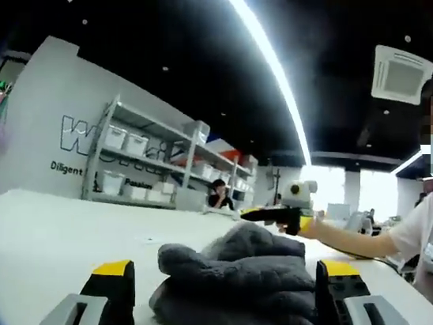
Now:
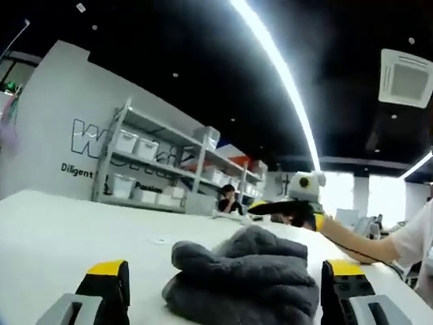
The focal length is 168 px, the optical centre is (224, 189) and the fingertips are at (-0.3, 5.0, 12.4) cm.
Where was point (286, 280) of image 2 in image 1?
[288, 286]
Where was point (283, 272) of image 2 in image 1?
[285, 277]
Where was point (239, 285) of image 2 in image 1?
[236, 294]
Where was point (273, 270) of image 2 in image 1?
[274, 275]
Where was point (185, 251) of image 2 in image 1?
[173, 255]
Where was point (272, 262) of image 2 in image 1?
[272, 265]
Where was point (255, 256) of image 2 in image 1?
[252, 259]
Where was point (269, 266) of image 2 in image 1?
[268, 271]
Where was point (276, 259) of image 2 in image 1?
[275, 262]
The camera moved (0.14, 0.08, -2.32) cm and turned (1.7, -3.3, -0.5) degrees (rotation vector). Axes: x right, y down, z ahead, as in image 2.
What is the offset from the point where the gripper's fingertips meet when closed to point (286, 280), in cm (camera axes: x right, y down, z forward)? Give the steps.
Match in image 1: (288, 286)
Lens distortion: too large to triangulate
Estimated depth ≈ 13.5 cm
Right of the camera ≈ 5.9 cm
Down from the camera ≈ 8.6 cm
Offset = (right, down, depth) − fingertips = (5.9, 8.6, 13.5) − (-0.3, 5.0, 12.4) = (6.2, 3.6, 1.1) cm
If I closed now, would that point be between the fingertips? no
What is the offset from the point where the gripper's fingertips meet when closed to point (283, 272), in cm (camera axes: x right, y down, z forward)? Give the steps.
Match in image 1: (285, 277)
Lens distortion: too large to triangulate
Estimated depth ≈ 14.1 cm
Right of the camera ≈ 5.7 cm
Down from the camera ≈ 8.1 cm
Offset = (right, down, depth) − fingertips = (5.7, 8.1, 14.1) − (-0.3, 5.0, 12.4) = (6.0, 3.1, 1.7) cm
If I closed now, would that point be between the fingertips? no
